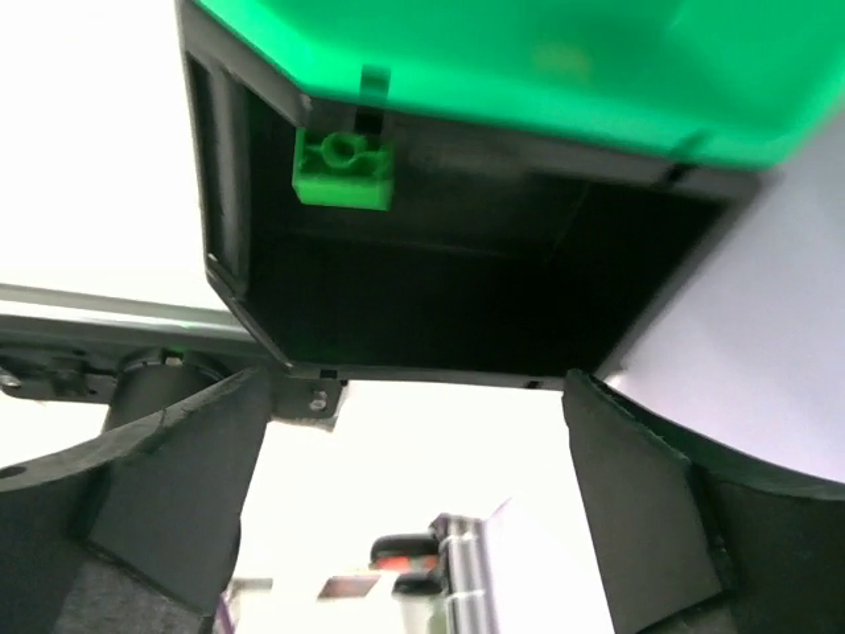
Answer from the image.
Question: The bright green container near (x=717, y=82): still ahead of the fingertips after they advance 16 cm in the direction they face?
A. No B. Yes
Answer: A. No

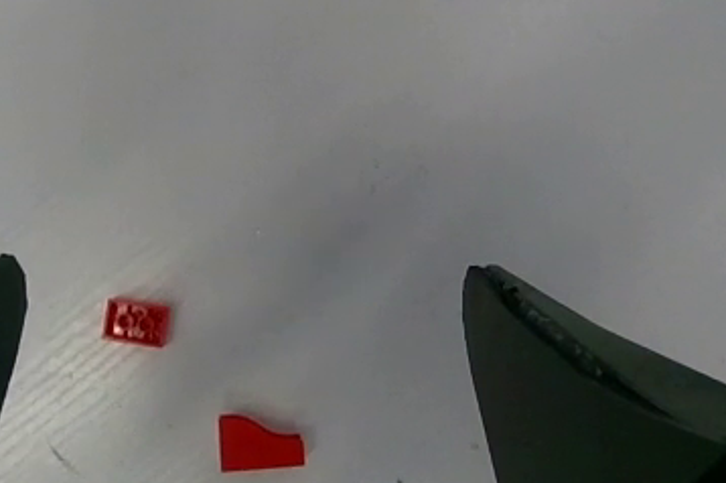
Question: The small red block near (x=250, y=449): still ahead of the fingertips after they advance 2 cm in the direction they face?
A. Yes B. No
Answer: A. Yes

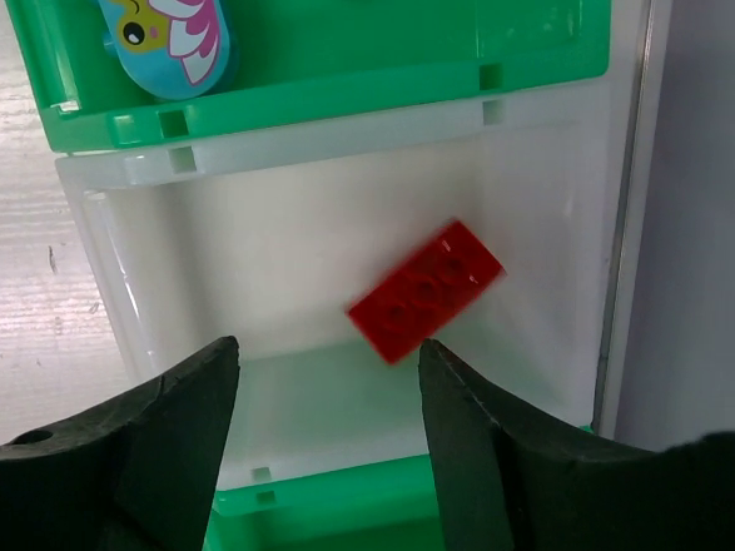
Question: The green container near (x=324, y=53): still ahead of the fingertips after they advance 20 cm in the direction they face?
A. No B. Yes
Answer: A. No

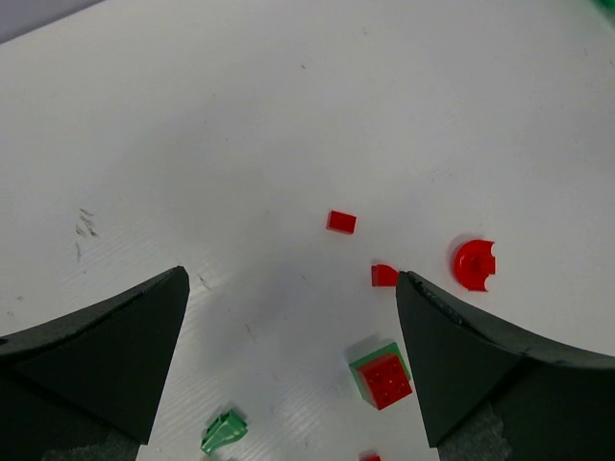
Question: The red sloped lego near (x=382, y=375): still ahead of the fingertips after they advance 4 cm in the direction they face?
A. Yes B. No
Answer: B. No

